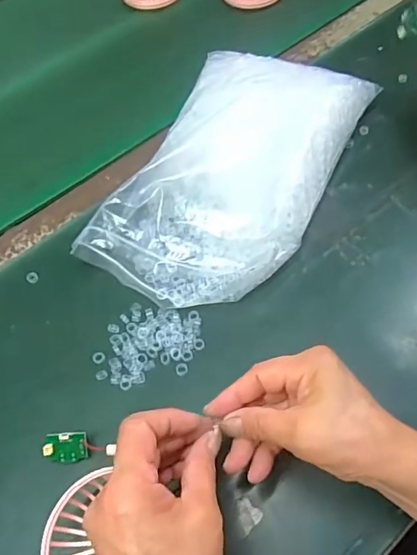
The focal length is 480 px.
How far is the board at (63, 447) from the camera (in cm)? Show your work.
Edge pixels: (42, 452), (89, 449)
Real size ≈ 3.5 cm
Size in pixels = √((89 − 42)² + (452 − 449)²) = 47 px
Depth = focal length × real size / size in pixels = 480 × 3.5 / 47 = 35.7 cm
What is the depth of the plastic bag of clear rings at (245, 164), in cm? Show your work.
Edge pixels: (315, 67), (147, 298)
Real size ≈ 27.5 cm
Size in pixels = √((315 − 147)² + (298 − 67)²) = 286 px
Depth = focal length × real size / size in pixels = 480 × 27.5 / 286 = 46.2 cm
